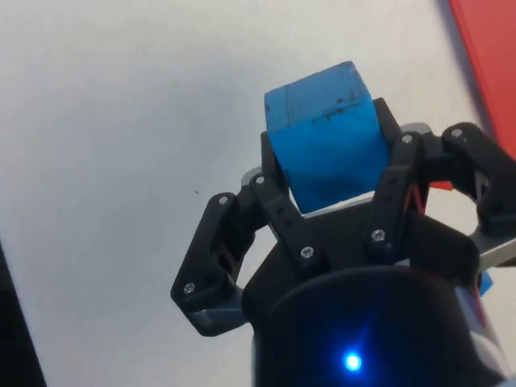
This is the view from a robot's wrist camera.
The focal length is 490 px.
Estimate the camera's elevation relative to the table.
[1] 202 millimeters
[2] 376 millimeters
2
